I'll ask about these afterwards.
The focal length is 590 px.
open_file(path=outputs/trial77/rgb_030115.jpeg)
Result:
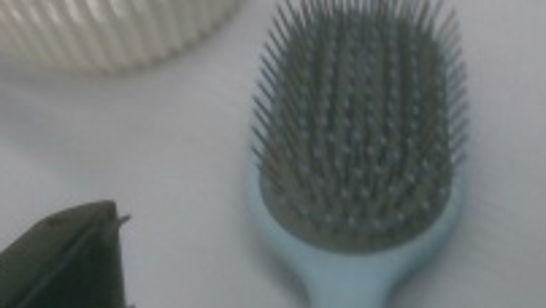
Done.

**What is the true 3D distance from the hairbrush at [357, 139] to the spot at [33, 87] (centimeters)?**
Roughly 14.9 cm

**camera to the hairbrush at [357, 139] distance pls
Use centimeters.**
Roughly 17.7 cm

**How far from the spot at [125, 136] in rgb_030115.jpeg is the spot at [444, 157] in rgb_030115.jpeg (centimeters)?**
Roughly 12.2 cm

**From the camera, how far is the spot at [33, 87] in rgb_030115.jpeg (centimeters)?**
Roughly 25.3 cm

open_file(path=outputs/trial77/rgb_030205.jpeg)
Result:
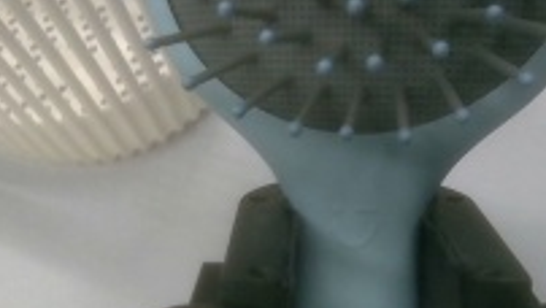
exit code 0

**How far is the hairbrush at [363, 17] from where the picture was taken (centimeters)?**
Roughly 8.4 cm

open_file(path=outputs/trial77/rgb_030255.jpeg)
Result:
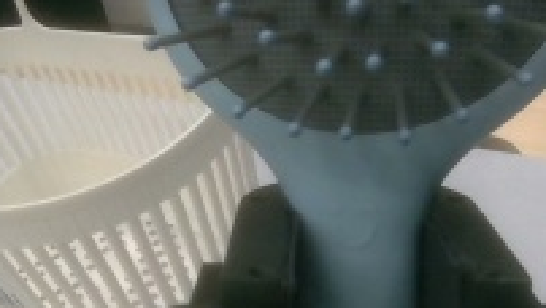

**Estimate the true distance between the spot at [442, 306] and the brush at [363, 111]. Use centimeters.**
Roughly 3.0 cm

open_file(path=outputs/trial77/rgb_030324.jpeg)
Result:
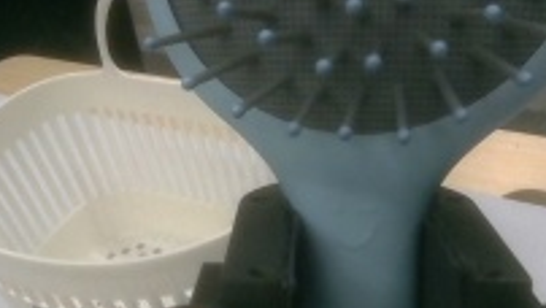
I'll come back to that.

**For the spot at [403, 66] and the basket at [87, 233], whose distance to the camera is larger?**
The basket at [87, 233]

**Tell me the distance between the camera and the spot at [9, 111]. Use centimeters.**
Roughly 28.0 cm

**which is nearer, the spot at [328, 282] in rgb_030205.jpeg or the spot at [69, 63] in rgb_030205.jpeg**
The spot at [328, 282] in rgb_030205.jpeg

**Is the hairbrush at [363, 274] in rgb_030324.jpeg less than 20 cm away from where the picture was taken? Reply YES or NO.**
YES

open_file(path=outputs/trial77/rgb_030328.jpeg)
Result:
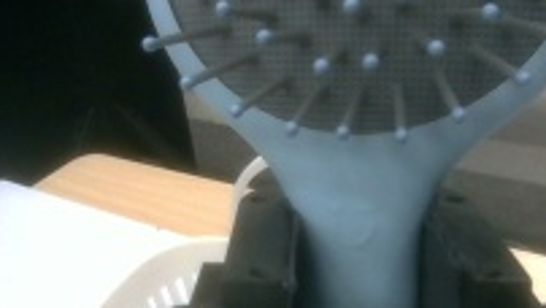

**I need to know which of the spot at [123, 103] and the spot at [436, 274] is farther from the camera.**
The spot at [123, 103]

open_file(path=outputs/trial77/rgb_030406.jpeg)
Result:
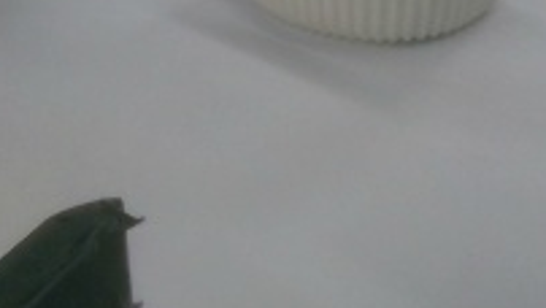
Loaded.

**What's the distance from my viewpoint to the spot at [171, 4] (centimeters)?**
Roughly 35.5 cm

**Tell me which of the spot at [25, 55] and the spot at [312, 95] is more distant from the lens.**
The spot at [25, 55]

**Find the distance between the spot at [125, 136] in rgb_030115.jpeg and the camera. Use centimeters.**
Roughly 23.3 cm

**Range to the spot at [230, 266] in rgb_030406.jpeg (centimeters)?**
Roughly 19.9 cm

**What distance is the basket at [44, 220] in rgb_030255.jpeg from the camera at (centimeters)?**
Roughly 18.4 cm

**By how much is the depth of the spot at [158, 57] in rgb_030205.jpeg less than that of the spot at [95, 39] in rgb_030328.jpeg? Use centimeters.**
127.9 cm

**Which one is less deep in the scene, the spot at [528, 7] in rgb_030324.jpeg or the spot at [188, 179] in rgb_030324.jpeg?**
The spot at [528, 7] in rgb_030324.jpeg

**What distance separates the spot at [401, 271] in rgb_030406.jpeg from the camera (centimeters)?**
Roughly 19.2 cm

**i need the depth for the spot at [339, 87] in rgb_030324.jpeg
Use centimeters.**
Roughly 8.6 cm

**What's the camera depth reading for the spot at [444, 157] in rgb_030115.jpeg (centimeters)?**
Roughly 18.1 cm

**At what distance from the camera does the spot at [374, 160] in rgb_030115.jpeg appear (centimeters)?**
Roughly 17.4 cm

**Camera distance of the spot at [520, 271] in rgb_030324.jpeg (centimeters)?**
Roughly 7.4 cm

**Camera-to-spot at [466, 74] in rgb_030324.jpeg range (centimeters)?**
Roughly 8.3 cm

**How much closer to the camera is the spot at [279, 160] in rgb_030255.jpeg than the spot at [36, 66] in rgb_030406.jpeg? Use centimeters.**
22.2 cm

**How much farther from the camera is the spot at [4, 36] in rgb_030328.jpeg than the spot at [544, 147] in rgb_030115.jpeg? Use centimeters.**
106.4 cm

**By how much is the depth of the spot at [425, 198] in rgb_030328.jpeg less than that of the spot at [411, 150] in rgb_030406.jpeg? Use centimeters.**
14.9 cm

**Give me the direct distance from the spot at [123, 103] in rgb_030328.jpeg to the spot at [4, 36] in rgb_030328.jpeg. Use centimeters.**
Roughly 37.7 cm

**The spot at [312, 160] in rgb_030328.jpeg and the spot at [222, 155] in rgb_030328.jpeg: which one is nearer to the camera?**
The spot at [312, 160] in rgb_030328.jpeg

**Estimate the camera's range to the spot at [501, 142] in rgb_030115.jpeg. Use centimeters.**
Roughly 21.7 cm

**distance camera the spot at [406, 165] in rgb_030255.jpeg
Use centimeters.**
Roughly 8.7 cm

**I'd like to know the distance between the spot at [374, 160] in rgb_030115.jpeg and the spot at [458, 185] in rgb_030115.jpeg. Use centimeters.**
Roughly 3.9 cm

